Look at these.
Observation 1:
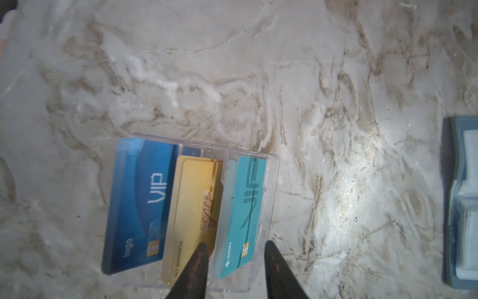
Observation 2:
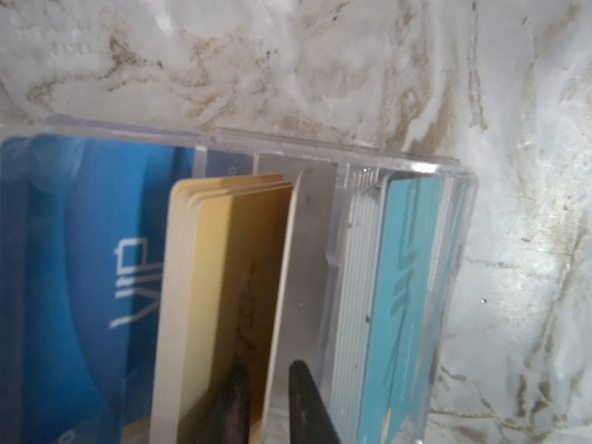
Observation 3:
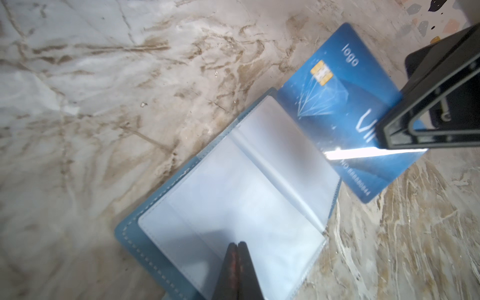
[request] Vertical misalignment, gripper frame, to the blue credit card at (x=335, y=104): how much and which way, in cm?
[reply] To line the gripper up with the blue credit card at (x=335, y=104) in its own frame, it must move 6.8 centimeters up.
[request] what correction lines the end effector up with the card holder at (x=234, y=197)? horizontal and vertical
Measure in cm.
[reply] The horizontal and vertical correction to target the card holder at (x=234, y=197) is 0.1 centimeters left and 1.8 centimeters up.
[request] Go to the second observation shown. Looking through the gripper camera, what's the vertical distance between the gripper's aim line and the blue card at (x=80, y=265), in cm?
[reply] In the gripper's own frame, the blue card at (x=80, y=265)'s up/down displacement from the approach line is 4.0 centimeters up.
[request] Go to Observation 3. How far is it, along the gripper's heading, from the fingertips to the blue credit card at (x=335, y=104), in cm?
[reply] The along-axis distance from the fingertips to the blue credit card at (x=335, y=104) works out to 4.6 centimeters.
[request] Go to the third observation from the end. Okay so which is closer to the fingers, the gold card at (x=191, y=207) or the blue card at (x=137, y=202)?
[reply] Among the gold card at (x=191, y=207) and the blue card at (x=137, y=202), the end effector's fingertips are closer to the gold card.
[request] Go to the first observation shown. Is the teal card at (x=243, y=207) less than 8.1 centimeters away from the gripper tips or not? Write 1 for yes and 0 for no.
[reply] 1
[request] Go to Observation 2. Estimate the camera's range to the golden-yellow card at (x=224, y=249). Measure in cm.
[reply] The camera is separated from the golden-yellow card at (x=224, y=249) by 7.6 centimeters.
